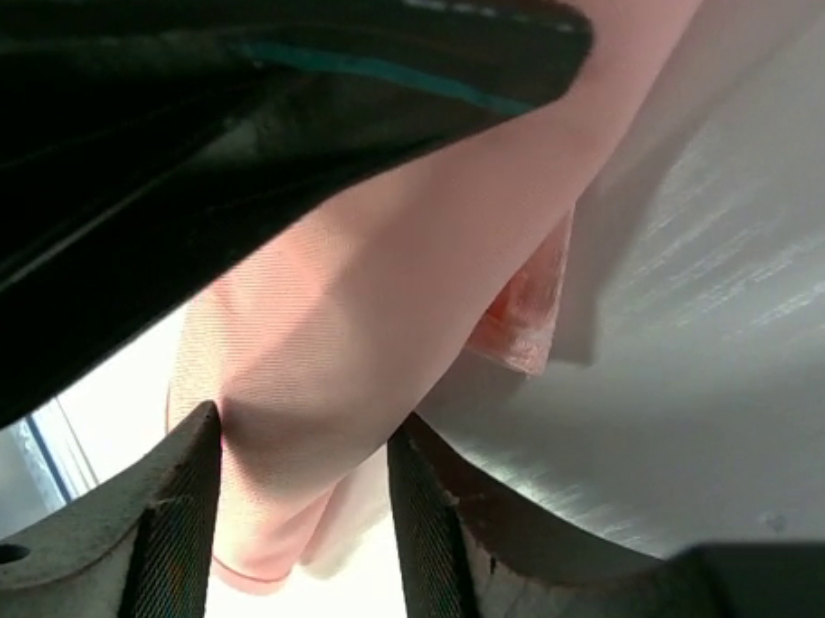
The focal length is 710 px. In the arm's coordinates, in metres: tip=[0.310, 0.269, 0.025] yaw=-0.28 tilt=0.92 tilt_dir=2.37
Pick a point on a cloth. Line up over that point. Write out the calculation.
Cloth: pixel (324, 337)
Going straight down, the gripper lands at: (302, 409)
Offset right in the picture: about 0.017 m
Offset up in the picture: about 0.029 m
Picture right, in the arm's axes = (cos(yaw), sin(yaw)) = (cos(-0.28), sin(-0.28)) = (0.961, -0.276)
Picture up, in the arm's axes = (-sin(yaw), cos(yaw)) = (0.276, 0.961)
Move = offset right * picture right + offset up * picture up = 0.017 * (0.961, -0.276) + 0.029 * (0.276, 0.961) = (0.024, 0.023) m
New position = tip + move = (0.310, 0.269) + (0.024, 0.023) = (0.334, 0.292) m
Distance to move = sqrt(0.024^2 + 0.023^2) = 0.033 m
Lined up before moving (within 0.02 m)? 0.033 >= 0.02, so no
